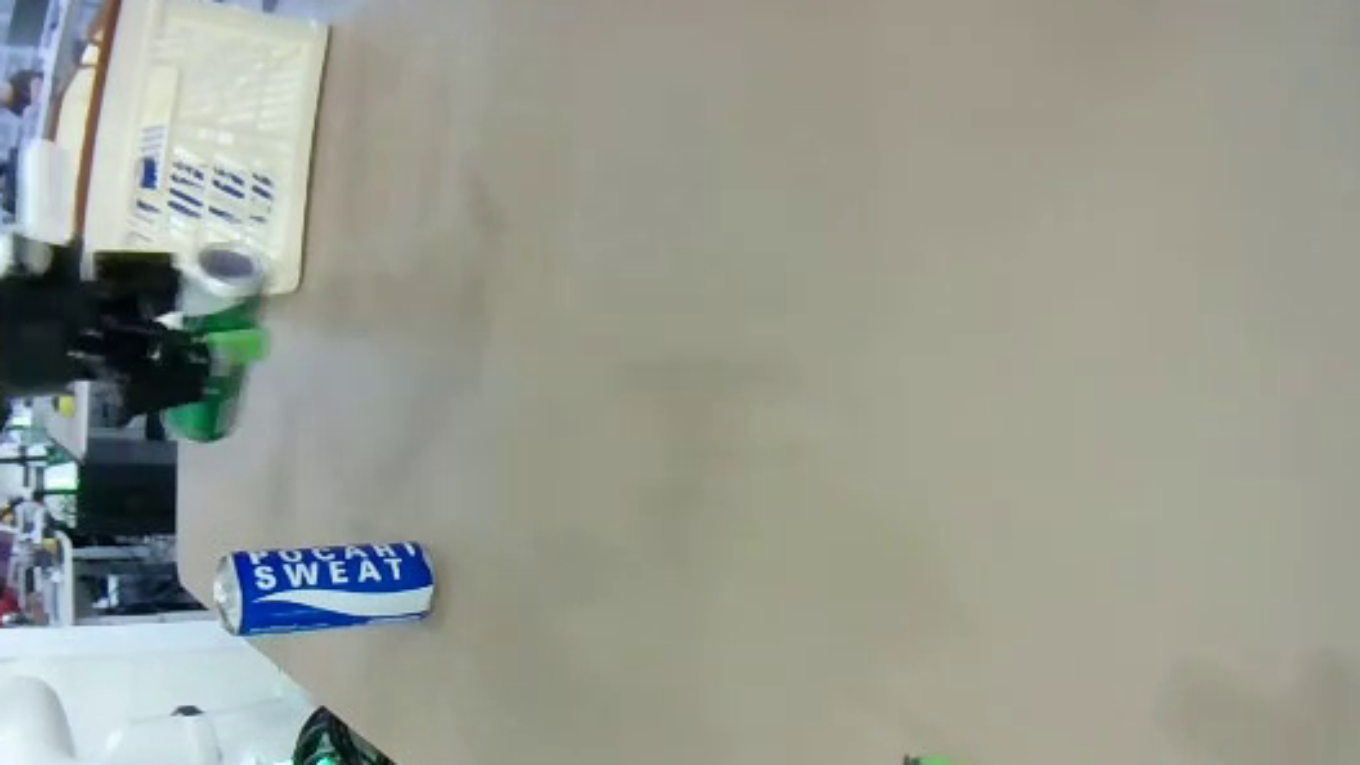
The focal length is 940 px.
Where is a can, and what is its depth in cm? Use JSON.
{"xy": [359, 583], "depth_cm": 51.7}
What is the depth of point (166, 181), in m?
0.662
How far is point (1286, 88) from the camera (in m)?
0.180
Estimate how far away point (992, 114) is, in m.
0.264
